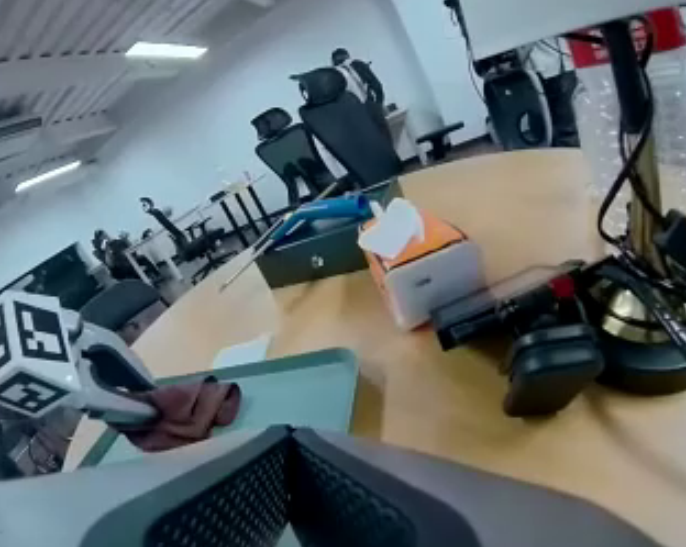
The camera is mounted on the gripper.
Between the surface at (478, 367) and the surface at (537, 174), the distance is 423 mm.
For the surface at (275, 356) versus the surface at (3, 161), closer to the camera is the surface at (275, 356).
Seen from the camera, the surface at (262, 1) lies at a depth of 3133 mm.
